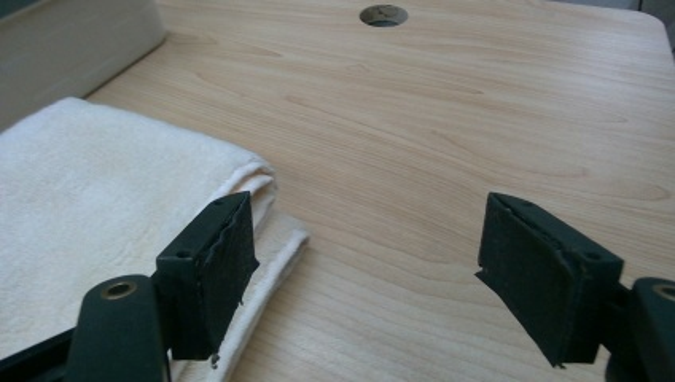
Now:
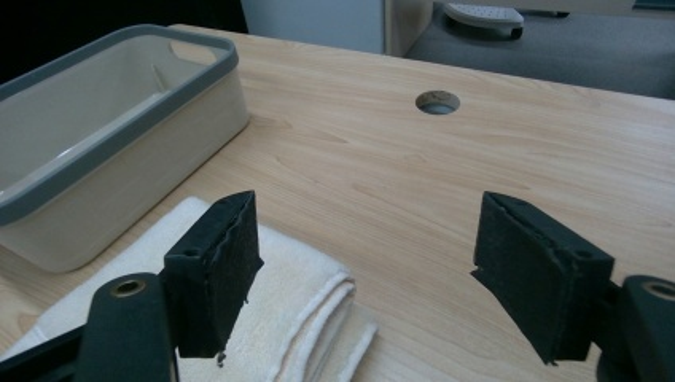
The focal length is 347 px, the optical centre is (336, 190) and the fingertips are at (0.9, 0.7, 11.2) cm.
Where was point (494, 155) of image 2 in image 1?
[444, 62]
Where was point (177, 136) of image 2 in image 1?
[60, 36]
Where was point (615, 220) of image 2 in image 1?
[572, 119]
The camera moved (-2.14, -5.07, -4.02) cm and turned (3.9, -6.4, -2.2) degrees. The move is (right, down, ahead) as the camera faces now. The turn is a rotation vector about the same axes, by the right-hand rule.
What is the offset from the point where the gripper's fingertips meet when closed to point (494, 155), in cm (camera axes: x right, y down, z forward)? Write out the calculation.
In image 1: (444, 62)
Lens distortion: small
With the camera's turn undone = (444, 62) rotated by (-3.9, 6.4, 2.2) degrees = (490, 88)
Parallax in y = 88 - 155 = -67 px
Pixels from centre = 88 - 190 = -102 px
Depth = (focal length · move down - pixels from centre · move ahead) / parallax = (347 · (-5.07) - (-102) · (-4.02)) / (-67) = (-1759.29 - 410.04) / (-67) = -2169.33 / (-67) = 32.4 cm
Right of the camera = (x - centre x) · depth / focal length = (494 - 336) · 32.4 / 347 = 14.8 cm
Down from the camera = (y - centre y) · depth / focal length = (155 - 190) · 32.4 / 347 = -3.3 cm
Offset = (right, down, depth) - fingertips = (14.8, -3.3, 32.4) - (0.9, 0.7, 11.2) = (13.9, -4.0, 21.2) cm
Between the fingers? no
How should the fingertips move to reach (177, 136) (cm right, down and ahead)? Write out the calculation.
In image 1: (60, 36)
Lens distortion: small
With the camera's turn undone = (60, 36) rotated by (-3.9, 6.4, 2.2) degrees = (129, 65)
Parallax in y = 65 - 136 = -71 px
Pixels from centre = 65 - 190 = -125 px
Depth = (focal length · move down - pixels from centre · move ahead) / parallax = (347 · (-5.07) - (-125) · (-4.02)) / (-71) = (-1759.29 - 502.5) / (-71) = -2261.79 / (-71) = 31.9 cm
Right of the camera = (x - centre x) · depth / focal length = (177 - 336) · 31.9 / 347 = -14.6 cm
Down from the camera = (y - centre y) · depth / focal length = (136 - 190) · 31.9 / 347 = -5.0 cm
Offset = (right, down, depth) - fingertips = (-14.6, -5.0, 31.9) - (0.9, 0.7, 11.2) = (-15.5, -5.7, 20.7) cm
Between the fingers? no
